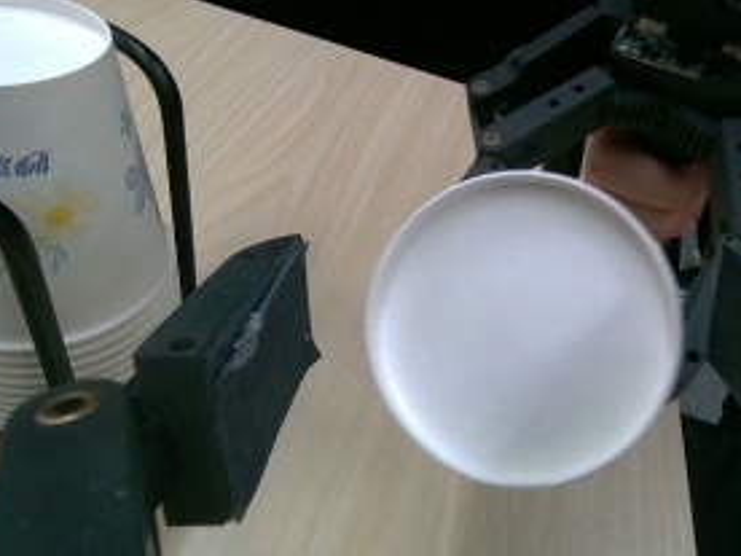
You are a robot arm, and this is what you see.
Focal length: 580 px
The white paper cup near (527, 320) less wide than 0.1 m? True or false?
true
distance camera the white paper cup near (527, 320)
The camera is 9.8 cm from the white paper cup near (527, 320).
